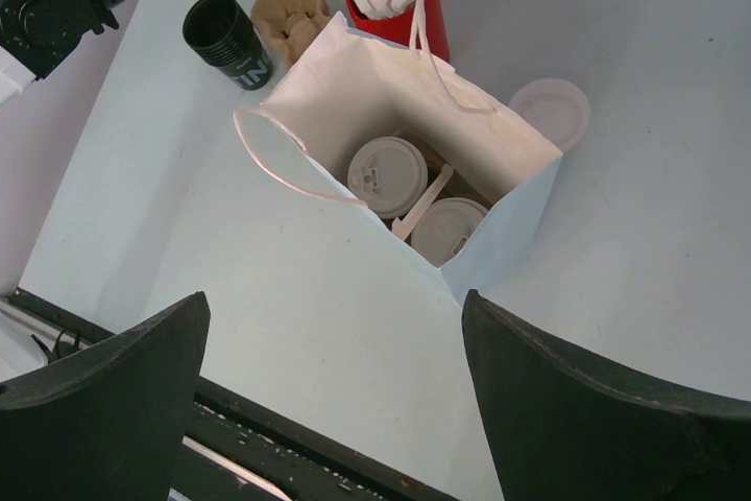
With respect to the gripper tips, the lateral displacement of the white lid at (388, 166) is 5.7 centimeters right.
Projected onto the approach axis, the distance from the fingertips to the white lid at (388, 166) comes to 30.4 centimeters.
